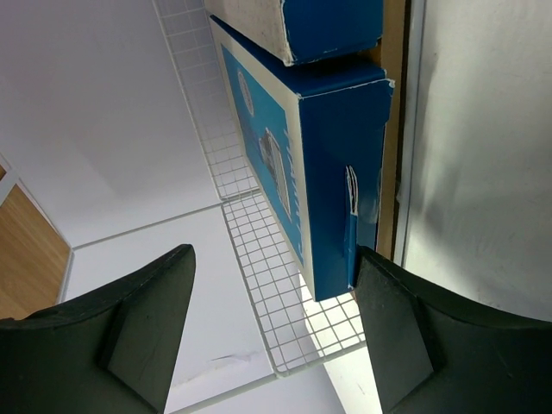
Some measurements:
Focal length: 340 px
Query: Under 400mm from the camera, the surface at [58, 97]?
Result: Yes
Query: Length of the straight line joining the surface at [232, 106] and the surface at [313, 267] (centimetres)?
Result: 16.7cm
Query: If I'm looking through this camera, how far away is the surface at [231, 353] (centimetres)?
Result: 63.4cm
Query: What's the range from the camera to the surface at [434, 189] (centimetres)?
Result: 13.3cm
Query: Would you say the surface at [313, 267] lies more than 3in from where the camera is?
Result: Yes
